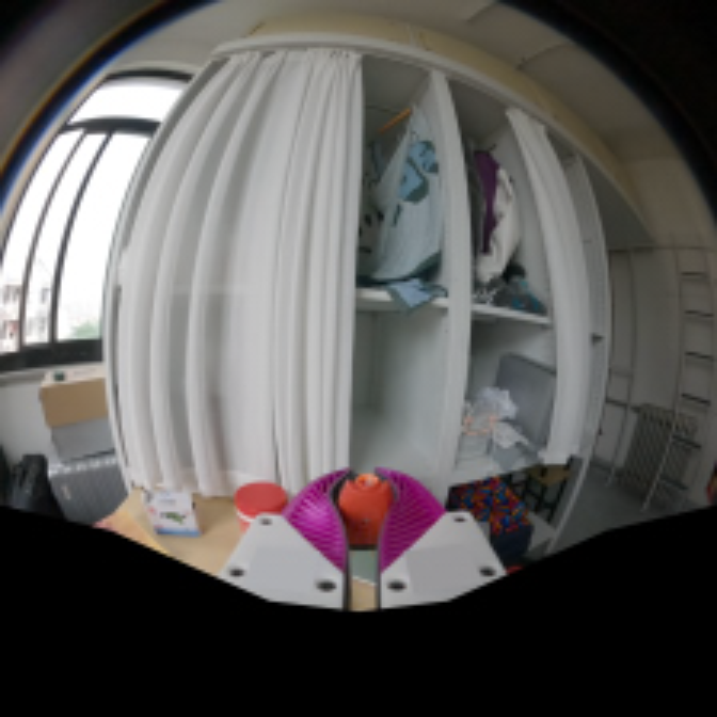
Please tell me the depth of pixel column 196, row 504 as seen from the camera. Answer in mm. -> 453
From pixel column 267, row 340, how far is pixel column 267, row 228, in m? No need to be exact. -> 0.21
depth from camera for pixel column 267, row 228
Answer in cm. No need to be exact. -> 46
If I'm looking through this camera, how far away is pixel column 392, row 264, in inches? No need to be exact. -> 27
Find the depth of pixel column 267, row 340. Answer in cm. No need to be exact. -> 46
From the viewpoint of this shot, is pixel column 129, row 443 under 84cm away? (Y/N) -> Y
